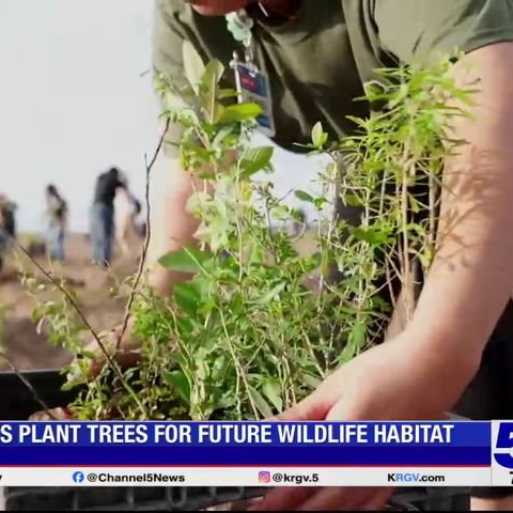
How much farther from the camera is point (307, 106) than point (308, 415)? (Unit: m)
0.48 m
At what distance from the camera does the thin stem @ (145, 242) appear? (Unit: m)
2.00 m
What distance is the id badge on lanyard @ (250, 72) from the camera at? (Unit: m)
2.18 m
